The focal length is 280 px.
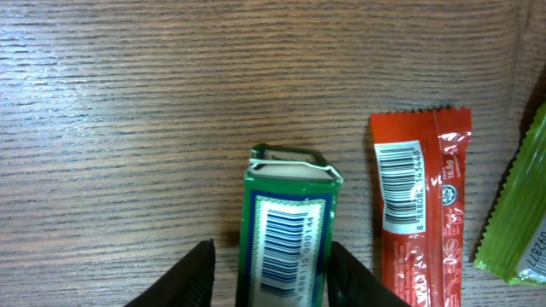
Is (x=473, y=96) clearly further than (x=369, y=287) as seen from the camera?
Yes

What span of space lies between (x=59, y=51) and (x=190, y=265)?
80 mm

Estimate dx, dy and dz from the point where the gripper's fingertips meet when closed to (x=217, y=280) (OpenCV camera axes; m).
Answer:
(-0.021, 0.016, 0.014)

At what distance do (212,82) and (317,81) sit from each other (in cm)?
3.6

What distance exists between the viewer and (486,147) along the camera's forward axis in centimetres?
10.4

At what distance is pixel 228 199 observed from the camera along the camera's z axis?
0.102 metres

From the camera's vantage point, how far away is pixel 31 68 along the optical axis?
0.089 meters

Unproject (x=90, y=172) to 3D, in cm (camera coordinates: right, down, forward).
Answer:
(-6.4, 0.7, 9.7)

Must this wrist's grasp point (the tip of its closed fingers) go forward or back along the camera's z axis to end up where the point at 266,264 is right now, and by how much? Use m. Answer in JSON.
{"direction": "back", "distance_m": 0.018}

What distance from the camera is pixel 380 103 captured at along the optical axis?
99mm

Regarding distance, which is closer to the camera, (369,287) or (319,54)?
(369,287)

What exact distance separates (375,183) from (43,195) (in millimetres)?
121

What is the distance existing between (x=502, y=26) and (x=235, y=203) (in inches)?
4.47

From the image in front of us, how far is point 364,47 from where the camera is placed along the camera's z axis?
9.4 cm

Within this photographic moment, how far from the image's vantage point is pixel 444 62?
9.7 centimetres

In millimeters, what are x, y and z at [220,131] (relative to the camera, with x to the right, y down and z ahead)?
(-17, -7, 97)

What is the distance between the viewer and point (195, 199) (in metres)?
0.101

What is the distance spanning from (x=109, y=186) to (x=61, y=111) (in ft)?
0.097

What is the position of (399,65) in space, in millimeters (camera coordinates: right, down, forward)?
(45, -31, 96)

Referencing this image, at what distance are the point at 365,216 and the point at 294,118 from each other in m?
0.047

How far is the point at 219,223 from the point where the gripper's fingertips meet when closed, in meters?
0.022

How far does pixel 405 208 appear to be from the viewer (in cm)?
9.7

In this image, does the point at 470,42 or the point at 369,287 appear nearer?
the point at 369,287

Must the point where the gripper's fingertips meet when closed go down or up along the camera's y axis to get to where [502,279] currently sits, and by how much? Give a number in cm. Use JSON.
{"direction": "down", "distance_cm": 2.0}

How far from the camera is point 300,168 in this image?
7.6 centimetres
